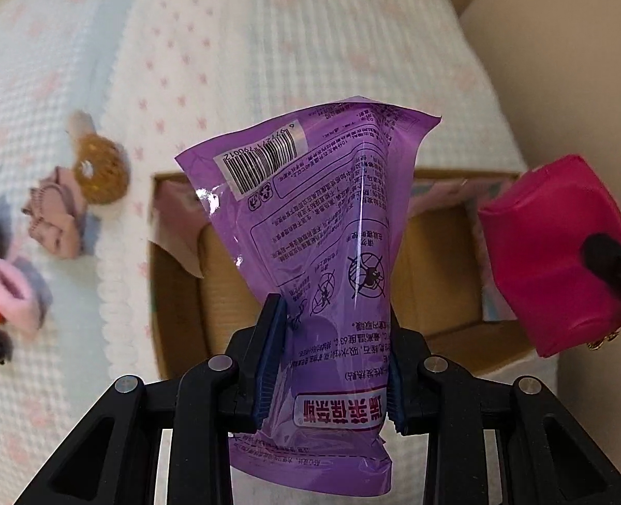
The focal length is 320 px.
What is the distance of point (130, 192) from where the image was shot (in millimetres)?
299

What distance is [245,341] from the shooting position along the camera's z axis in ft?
0.305

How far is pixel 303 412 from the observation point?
9.2 cm

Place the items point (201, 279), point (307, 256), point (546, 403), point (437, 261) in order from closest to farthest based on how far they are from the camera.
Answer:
point (546, 403)
point (307, 256)
point (201, 279)
point (437, 261)

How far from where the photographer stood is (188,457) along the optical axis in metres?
0.050

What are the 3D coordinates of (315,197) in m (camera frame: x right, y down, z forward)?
(0.002, -0.019, 0.111)

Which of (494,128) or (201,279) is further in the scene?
(494,128)

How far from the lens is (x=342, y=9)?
0.395 m

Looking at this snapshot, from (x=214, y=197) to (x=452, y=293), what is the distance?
0.297 metres

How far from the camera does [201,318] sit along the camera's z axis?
0.935 ft

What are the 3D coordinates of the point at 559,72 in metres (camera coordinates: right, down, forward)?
(0.442, -0.314, 0.369)

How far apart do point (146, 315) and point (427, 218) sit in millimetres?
319

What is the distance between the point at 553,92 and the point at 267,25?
1.659 feet

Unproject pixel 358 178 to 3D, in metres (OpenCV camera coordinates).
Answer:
(0.016, -0.024, 0.101)

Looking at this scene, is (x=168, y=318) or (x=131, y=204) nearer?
(x=168, y=318)

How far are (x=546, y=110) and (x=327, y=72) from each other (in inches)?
16.51

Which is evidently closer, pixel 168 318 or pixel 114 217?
pixel 168 318

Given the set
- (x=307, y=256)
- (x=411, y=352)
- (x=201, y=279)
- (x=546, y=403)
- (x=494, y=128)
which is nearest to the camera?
(x=546, y=403)

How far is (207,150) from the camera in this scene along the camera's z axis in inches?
4.87

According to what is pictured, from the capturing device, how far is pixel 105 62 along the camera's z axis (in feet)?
1.017

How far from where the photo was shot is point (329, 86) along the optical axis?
1.189 ft

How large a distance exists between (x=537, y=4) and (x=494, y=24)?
133 millimetres

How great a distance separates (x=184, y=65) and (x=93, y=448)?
410 millimetres
